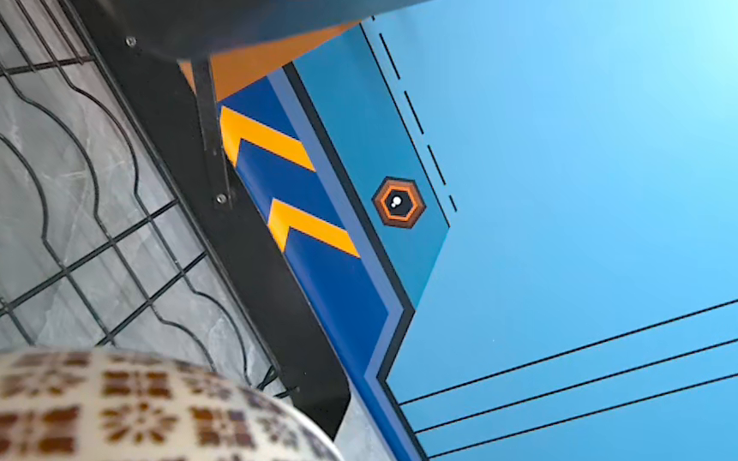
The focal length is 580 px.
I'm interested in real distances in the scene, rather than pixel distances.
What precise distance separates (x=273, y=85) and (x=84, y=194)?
20.2cm

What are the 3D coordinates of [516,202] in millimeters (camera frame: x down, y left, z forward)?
(-21, -129, 488)

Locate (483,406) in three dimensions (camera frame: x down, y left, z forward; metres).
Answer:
(0.170, -0.120, 0.571)

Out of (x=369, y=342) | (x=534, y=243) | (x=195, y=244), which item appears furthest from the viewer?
(x=369, y=342)

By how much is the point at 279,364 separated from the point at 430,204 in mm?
182

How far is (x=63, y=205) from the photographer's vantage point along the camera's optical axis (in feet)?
1.089

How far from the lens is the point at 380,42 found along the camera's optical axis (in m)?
0.471

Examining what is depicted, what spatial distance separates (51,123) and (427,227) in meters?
0.288

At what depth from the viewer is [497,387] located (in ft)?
1.833

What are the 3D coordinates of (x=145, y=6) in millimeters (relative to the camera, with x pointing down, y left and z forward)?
(-23, 25, 71)

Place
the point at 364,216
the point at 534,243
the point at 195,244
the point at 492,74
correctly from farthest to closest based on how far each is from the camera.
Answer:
1. the point at 364,216
2. the point at 534,243
3. the point at 492,74
4. the point at 195,244

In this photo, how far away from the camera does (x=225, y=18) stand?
0.240ft

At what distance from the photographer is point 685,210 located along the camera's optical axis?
0.452m

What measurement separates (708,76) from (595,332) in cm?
22.1

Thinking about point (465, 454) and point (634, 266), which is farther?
point (465, 454)

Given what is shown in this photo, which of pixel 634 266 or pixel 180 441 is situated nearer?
pixel 180 441

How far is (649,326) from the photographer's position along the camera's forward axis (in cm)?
49.5

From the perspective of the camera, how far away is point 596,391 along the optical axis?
0.531 metres

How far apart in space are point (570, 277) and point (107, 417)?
0.483 m

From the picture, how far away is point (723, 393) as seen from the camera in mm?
497

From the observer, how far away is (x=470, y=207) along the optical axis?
50.0 centimetres

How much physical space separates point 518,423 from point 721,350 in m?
0.205

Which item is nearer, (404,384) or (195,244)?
(195,244)
